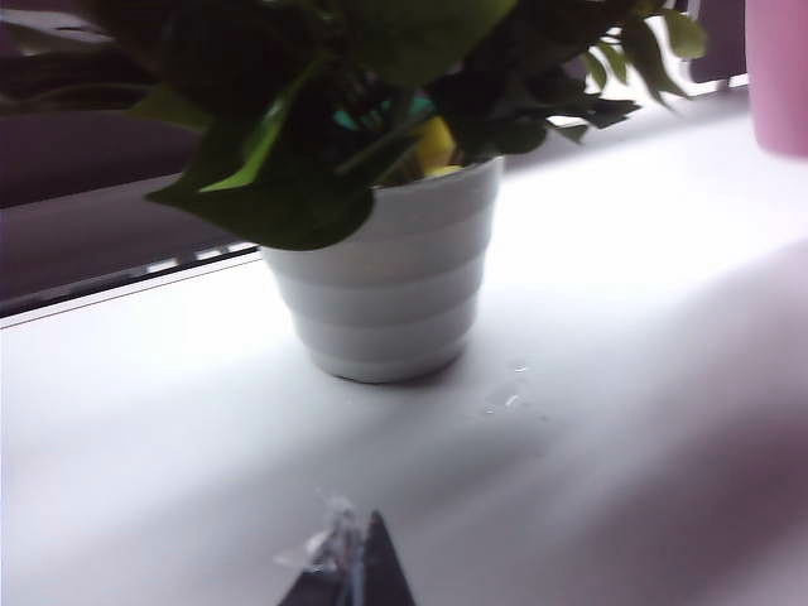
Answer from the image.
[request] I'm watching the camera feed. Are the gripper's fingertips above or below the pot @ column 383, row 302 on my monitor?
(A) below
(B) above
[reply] A
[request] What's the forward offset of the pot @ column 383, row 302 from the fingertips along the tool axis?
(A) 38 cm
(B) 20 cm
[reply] B
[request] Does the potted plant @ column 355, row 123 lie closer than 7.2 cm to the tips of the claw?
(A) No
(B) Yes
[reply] A
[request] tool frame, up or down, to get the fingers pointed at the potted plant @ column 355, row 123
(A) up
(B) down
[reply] A
